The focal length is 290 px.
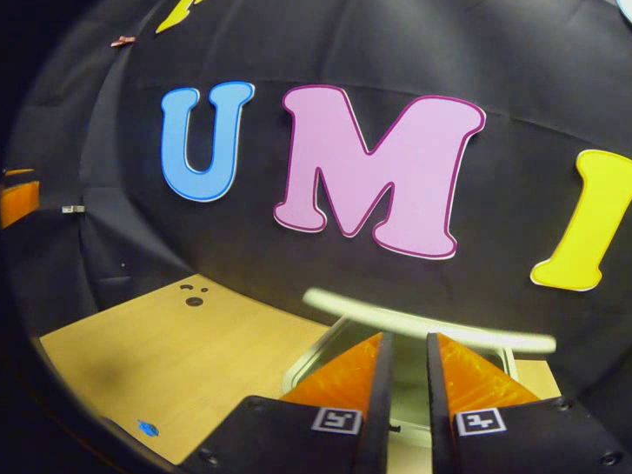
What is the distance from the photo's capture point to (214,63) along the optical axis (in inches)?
19.12

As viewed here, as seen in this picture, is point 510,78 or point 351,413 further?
point 510,78

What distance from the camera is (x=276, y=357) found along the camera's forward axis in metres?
0.570

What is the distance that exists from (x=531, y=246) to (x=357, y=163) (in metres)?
0.333

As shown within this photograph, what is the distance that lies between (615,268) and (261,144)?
28.92 inches

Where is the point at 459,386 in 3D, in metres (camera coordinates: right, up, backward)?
(0.047, -0.066, -0.081)

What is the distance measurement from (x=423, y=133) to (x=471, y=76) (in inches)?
5.26

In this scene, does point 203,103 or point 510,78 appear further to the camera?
point 203,103

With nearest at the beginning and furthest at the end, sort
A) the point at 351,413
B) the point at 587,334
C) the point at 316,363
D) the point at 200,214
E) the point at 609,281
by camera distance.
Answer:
1. the point at 351,413
2. the point at 316,363
3. the point at 609,281
4. the point at 587,334
5. the point at 200,214

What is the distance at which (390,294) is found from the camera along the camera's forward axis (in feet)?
1.728

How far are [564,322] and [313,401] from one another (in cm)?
58.5

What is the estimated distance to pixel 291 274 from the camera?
630 mm

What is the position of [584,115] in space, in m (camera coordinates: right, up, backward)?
(0.386, 0.214, -0.233)

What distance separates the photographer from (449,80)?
32.5 centimetres

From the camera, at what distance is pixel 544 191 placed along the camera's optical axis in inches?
12.36

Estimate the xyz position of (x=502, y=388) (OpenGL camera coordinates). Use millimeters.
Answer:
(61, -66, -71)

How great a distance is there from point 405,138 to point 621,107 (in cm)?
38.9

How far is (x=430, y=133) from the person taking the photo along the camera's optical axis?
14.43 inches

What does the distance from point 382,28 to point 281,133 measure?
0.279 metres

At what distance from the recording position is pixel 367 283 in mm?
539

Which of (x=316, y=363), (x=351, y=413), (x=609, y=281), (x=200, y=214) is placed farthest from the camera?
(x=200, y=214)

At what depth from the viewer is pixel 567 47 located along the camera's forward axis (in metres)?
0.200

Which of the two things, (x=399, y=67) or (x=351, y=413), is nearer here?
(x=351, y=413)
